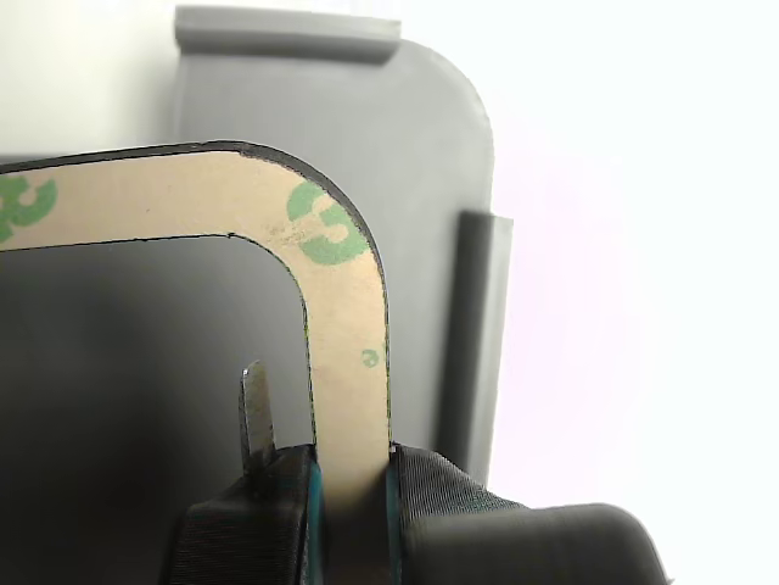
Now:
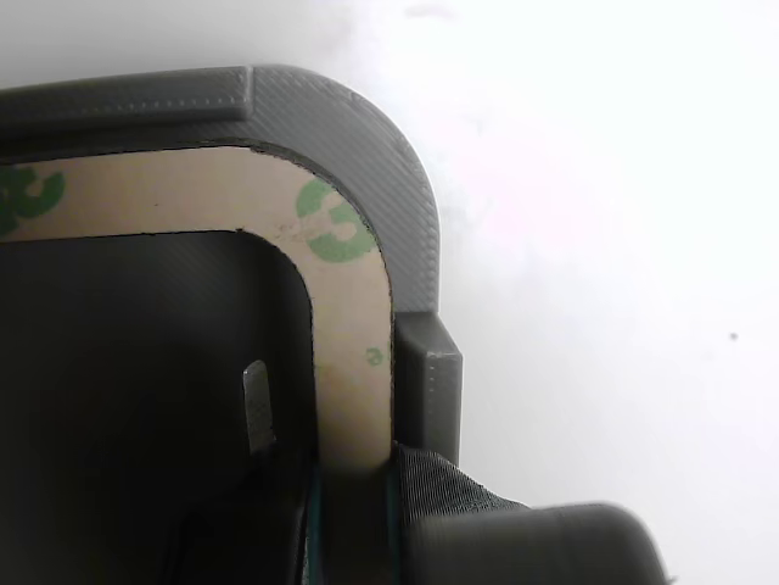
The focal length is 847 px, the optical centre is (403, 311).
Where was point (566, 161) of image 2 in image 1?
[569, 154]
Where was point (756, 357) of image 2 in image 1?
[710, 321]
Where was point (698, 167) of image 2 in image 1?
[664, 168]
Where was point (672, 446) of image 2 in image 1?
[644, 387]
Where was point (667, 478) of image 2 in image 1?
[641, 415]
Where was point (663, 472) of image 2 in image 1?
[638, 409]
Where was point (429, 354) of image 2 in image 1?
[491, 215]
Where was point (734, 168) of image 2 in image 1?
[691, 171]
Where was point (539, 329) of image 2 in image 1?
[545, 278]
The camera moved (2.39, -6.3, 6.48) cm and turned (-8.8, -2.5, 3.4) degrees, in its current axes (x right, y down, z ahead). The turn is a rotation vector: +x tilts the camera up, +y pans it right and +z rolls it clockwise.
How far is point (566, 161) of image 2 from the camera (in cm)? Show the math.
Match in image 1: (569, 154)
Lens distortion: small
Without the rotation = (569, 154) rotated by (8.8, 2.5, -3.4) degrees = (602, 1)
Shift in y = 1 - 161 = -160 px
Pixels from centre = 1 - 311 = -310 px
Depth = (focal length * move down - pixels from centre * move ahead) / shift = (847 * (-6.3) - (-310) * 6.48) / (-160) = (-5336.1 - (-2008.8)) / (-160) = -3327.3 / (-160) = 20.8 cm
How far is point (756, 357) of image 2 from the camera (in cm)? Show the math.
Match in image 1: (710, 321)
Lens distortion: too large to triangulate
Depth by eye ~ 22.6 cm
